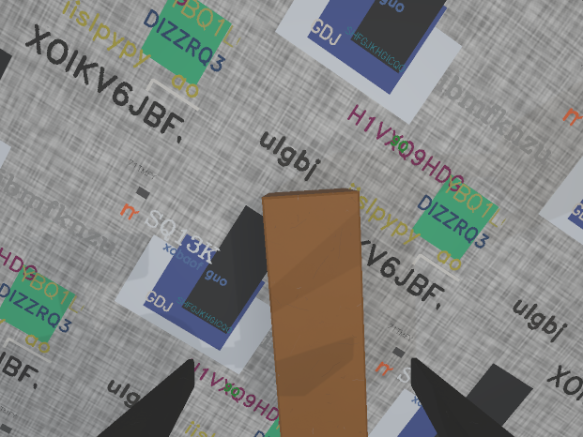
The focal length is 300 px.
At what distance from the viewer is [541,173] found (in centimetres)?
20.0

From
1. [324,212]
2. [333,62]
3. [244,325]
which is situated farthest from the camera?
[244,325]

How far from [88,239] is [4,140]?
8.6cm

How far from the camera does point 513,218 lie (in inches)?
8.05

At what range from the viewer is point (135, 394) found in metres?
0.227

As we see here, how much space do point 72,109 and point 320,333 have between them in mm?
216

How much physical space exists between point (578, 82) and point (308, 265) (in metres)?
0.216

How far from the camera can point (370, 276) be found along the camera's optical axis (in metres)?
0.212

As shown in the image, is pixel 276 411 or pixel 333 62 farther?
pixel 276 411

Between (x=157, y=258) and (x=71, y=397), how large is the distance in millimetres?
131

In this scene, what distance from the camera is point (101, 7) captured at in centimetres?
19.0

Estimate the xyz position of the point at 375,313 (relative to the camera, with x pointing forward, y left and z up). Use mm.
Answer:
(216, -62, -70)

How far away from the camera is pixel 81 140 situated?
0.202 metres

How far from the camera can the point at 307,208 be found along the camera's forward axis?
0.516 ft

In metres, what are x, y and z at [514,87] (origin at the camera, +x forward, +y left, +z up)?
(0.193, -0.148, 0.086)

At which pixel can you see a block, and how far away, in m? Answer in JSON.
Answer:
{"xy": [317, 313], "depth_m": 0.165}

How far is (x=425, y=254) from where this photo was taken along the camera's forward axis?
0.209m
